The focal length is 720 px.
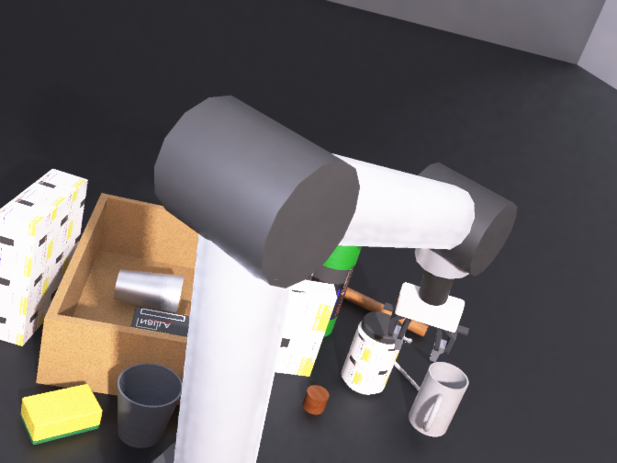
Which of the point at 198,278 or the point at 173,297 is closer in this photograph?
the point at 198,278

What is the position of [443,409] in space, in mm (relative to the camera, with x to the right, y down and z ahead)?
(222, 293, 1184)

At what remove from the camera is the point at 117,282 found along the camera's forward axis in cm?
126.0

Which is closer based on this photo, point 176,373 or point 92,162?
point 176,373

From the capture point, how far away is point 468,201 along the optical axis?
877mm

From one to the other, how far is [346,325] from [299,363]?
0.687 feet

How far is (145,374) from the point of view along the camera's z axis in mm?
1058

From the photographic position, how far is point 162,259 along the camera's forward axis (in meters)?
1.446

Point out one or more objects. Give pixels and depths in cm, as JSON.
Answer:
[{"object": "mug", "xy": [438, 399], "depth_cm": 115.7}, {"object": "box", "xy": [32, 254], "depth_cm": 107.1}, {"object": "cup", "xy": [149, 289], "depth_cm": 126.3}, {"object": "cylinder", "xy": [315, 400], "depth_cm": 117.1}]

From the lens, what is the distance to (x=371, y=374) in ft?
4.048

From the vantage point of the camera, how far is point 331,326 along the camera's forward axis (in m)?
1.381

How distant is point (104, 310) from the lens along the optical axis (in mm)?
1272

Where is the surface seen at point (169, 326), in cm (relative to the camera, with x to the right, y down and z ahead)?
(-23.1, 15.8, 121.9)

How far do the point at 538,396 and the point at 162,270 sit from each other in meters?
0.776

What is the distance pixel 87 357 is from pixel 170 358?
0.118 meters

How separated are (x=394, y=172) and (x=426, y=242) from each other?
108mm

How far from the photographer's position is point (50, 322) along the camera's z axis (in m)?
1.040

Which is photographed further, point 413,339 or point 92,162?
point 92,162
